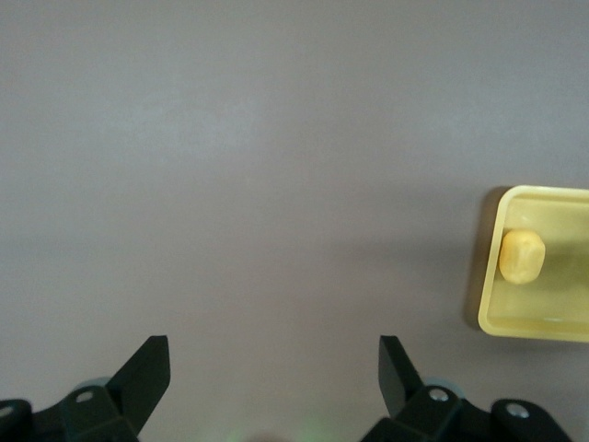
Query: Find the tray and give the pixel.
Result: (538, 322)
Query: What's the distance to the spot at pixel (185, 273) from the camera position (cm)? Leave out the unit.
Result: 63.2
